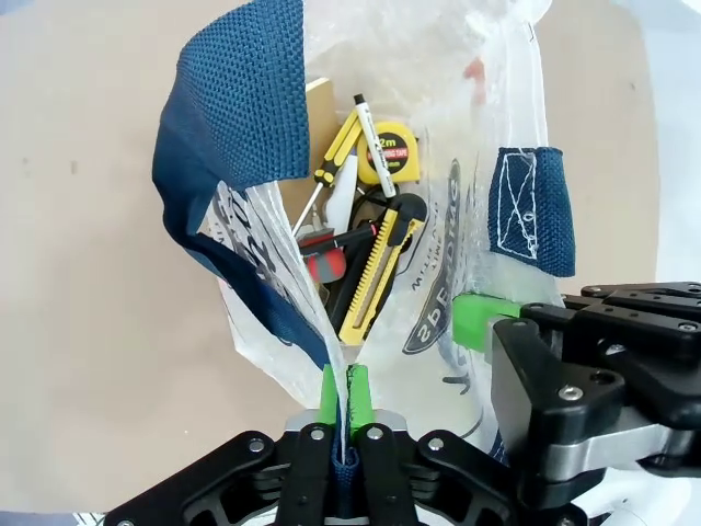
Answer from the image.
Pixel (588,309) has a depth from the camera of 11.0 centimetres.
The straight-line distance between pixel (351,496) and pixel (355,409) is 3.0 centimetres.
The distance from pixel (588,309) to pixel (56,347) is 43.8 centimetres.
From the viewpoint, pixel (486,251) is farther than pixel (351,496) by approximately 6.8 centimetres.
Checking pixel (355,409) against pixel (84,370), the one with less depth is pixel (355,409).
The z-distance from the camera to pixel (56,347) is 32.3 centimetres.
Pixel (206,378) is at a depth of 37.6 centimetres.
